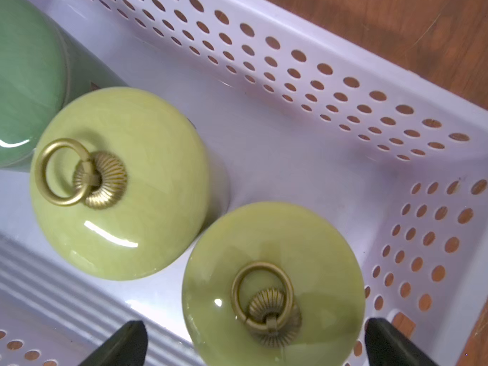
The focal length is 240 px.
The distance separating the tea canister at (272,247) from the fingertips is 33 mm.
